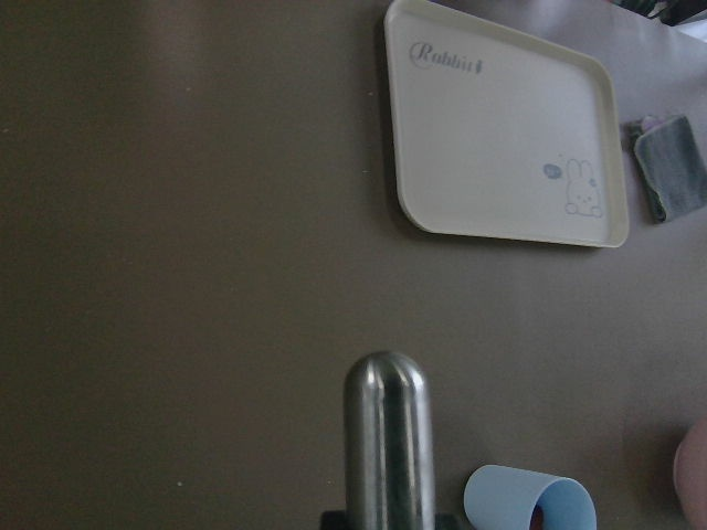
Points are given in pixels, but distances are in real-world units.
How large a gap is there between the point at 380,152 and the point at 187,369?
237 mm

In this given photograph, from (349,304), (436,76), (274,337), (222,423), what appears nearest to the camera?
(222,423)

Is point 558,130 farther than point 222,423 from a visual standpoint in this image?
Yes

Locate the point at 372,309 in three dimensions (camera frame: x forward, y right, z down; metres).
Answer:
(0.425, 0.016, 0.035)

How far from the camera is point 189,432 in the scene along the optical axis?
0.348 m

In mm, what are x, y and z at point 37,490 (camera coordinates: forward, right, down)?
(304, -189, 133)

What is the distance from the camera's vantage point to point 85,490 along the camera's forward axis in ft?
1.037

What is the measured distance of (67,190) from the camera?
0.328 m

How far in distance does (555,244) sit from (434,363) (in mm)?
198

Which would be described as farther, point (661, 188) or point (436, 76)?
point (661, 188)

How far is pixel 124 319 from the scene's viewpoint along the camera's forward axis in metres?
0.336

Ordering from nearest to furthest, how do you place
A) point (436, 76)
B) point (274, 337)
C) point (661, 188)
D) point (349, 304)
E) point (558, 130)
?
point (274, 337), point (349, 304), point (436, 76), point (558, 130), point (661, 188)

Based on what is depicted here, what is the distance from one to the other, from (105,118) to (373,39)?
0.238 meters

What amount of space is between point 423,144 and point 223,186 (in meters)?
0.190

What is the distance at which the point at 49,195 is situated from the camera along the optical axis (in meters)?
0.323

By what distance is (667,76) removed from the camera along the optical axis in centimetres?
67.7

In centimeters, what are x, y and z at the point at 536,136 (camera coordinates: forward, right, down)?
(54.1, 19.2, -13.9)

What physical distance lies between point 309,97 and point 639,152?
16.91 inches

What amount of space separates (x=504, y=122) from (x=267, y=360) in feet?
1.106

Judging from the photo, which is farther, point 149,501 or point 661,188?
point 661,188

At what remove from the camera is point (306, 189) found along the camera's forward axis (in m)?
0.408

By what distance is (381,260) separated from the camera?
1.424 feet

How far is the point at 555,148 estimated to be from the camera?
0.553m
